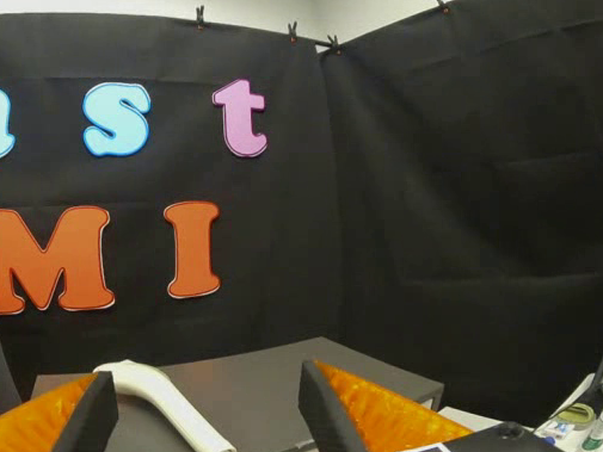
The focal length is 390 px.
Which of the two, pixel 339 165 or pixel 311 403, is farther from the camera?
pixel 339 165

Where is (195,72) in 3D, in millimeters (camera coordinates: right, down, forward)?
(-339, -605, 1177)

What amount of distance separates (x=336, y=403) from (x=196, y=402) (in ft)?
1.525

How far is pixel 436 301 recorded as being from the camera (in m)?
1.167

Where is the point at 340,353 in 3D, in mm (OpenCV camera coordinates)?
(83, 265, 669)

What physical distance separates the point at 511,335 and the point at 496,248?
301 mm

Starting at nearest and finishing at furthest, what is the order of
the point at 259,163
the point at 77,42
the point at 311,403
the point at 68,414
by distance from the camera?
the point at 68,414 < the point at 311,403 < the point at 77,42 < the point at 259,163

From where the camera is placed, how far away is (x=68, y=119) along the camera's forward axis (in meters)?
0.906

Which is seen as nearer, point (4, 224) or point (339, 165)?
point (4, 224)

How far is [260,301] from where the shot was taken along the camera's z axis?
4.208 ft

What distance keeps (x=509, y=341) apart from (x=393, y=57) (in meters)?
1.117

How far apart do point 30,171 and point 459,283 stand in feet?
4.261

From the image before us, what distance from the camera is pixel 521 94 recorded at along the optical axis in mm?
913

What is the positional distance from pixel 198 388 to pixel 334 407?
507 millimetres

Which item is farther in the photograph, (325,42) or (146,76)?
(325,42)

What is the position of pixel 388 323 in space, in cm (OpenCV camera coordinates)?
(32.1, 38.9, 129.4)

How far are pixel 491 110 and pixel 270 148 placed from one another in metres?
0.776

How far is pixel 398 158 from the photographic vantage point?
1.261 m

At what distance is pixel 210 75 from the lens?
1.212 m

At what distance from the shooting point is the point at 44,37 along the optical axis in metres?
0.849

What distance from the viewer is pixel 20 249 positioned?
0.795m

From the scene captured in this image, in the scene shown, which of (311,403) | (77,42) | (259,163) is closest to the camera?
(311,403)

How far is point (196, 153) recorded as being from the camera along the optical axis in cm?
116.6
